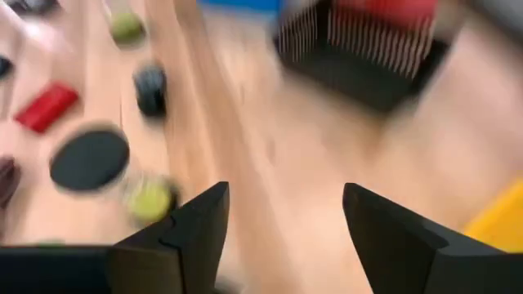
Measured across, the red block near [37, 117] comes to 3 cm.
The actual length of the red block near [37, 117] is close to 6 cm.
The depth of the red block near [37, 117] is 29 cm.
